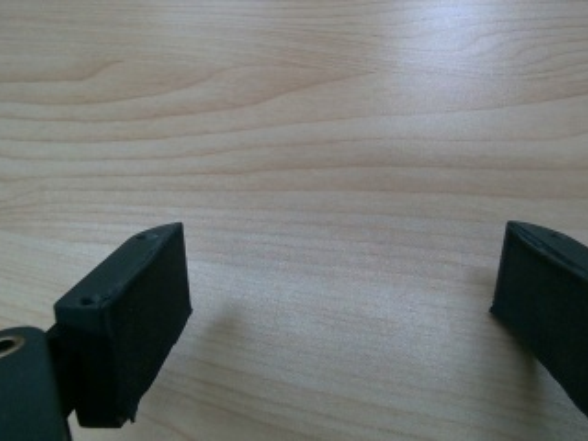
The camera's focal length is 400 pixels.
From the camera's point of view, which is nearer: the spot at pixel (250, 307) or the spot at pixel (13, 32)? The spot at pixel (250, 307)
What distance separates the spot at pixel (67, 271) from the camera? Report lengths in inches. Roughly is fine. 5 inches
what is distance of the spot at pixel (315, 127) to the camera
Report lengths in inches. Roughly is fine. 6 inches
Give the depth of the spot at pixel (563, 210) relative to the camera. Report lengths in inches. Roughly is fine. 4 inches
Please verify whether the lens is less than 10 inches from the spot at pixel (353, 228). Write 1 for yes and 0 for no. 1
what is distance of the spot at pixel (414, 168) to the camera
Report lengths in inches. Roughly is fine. 5 inches
